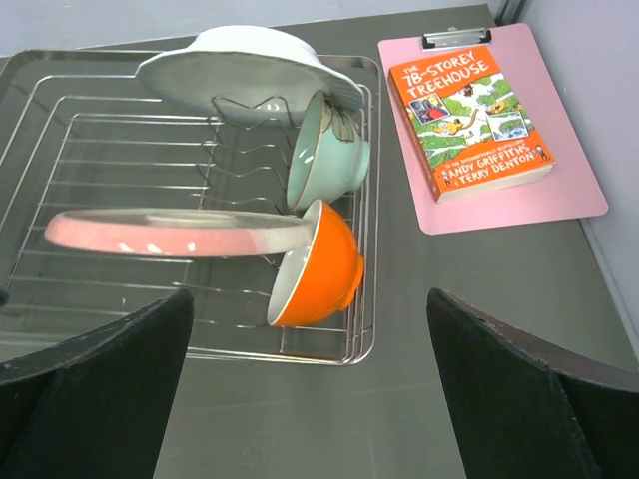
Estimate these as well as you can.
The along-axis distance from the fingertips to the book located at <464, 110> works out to 34.7 cm.
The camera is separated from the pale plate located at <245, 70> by 38.7 cm.
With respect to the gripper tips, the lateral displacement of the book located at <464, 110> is 18.2 cm right.
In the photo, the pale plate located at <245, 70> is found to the left of the gripper.
